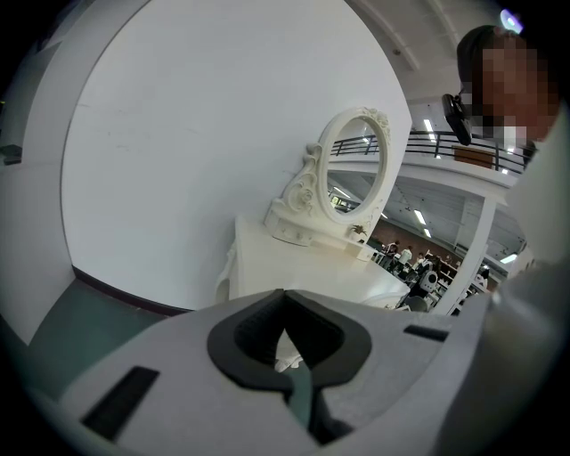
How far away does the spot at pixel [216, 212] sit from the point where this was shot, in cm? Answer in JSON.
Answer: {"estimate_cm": 50.8}
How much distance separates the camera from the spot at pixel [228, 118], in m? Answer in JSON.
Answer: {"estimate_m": 0.400}
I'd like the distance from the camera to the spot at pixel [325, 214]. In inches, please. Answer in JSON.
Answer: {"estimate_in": 26.3}
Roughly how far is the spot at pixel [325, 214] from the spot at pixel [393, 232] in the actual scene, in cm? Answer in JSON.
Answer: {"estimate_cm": 658.5}
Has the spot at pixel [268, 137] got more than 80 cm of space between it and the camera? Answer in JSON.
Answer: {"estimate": false}
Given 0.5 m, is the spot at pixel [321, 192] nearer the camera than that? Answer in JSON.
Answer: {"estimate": false}
